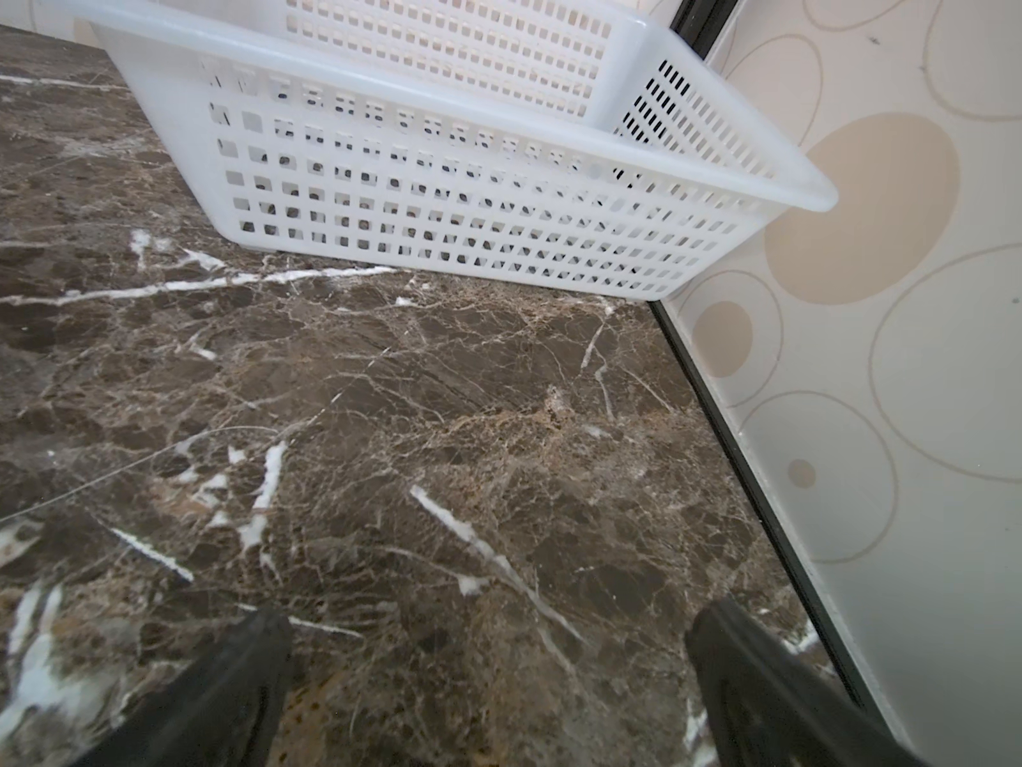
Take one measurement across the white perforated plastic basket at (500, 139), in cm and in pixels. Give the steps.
Actual size: about 32.0 cm
Edges: (128, 84), (824, 177)
Size in pixels = sqrt((824 - 128)^2 + (177 - 84)^2) = 702 px
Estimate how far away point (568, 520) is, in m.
0.189
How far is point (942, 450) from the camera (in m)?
0.222
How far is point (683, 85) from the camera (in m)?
0.327
